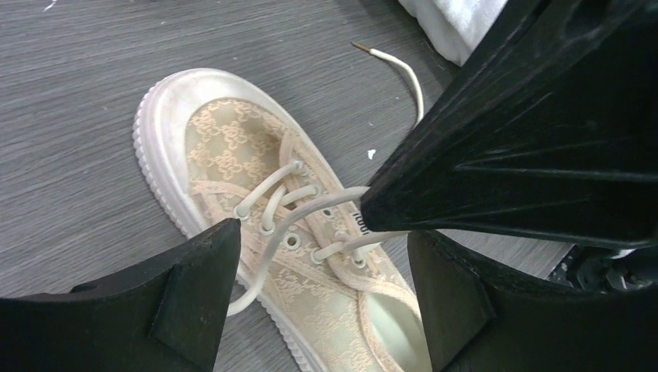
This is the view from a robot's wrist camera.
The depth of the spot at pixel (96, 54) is eight inches.
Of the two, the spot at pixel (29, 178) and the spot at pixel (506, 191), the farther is the spot at pixel (29, 178).
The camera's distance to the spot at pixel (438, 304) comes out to four inches.
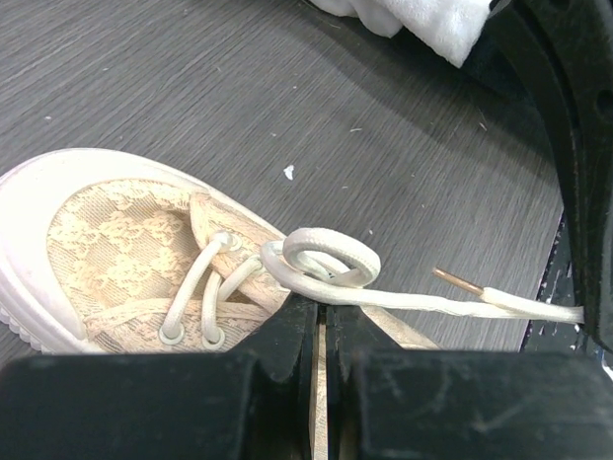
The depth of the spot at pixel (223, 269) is six inches.
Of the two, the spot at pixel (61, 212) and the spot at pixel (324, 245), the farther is the spot at pixel (61, 212).
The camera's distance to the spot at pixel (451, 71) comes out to fourteen inches.
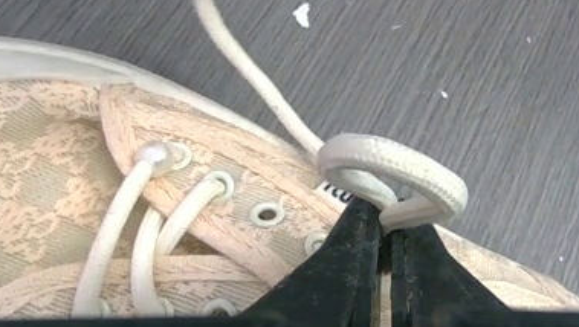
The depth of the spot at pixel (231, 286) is six inches.
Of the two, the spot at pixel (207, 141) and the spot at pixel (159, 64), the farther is the spot at pixel (159, 64).
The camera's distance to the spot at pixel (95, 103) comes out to seven inches.
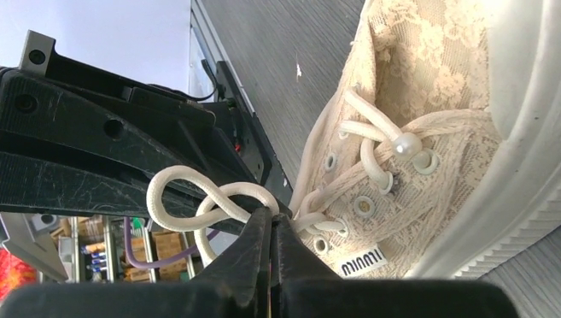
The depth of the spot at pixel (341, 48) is ten inches.
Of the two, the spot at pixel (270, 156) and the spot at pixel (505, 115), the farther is the spot at pixel (270, 156).
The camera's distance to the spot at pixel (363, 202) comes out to six inches.
